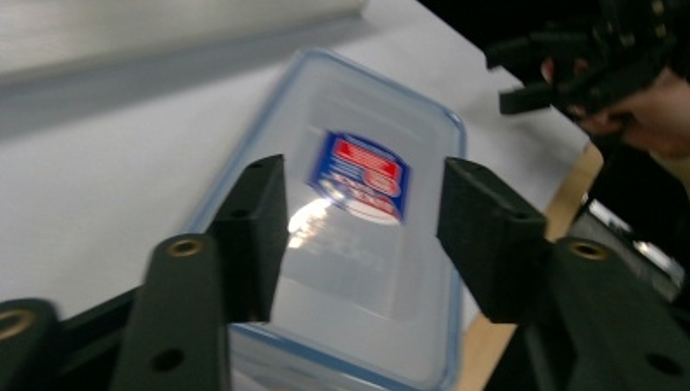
Estimate depth: the point at (651, 144). Answer in inches. Reply in plain English.
Answer: Depth: 14.0 in.
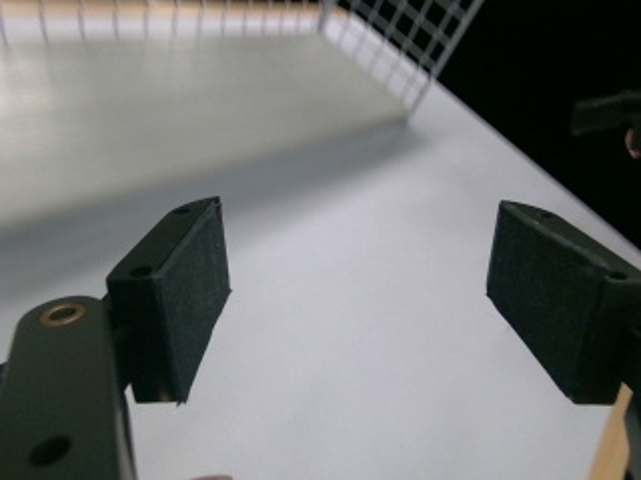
Estimate depth: the point at (461, 195). Answer in inches. Reply in plain English.
Answer: Depth: 16.3 in.
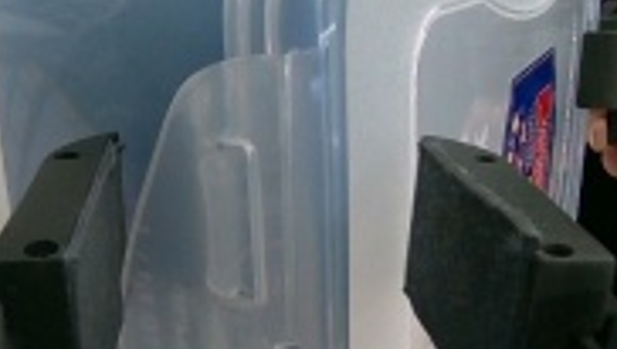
Estimate depth: the point at (330, 188). Answer in inches. Reply in plain English.
Answer: Depth: 4.4 in.
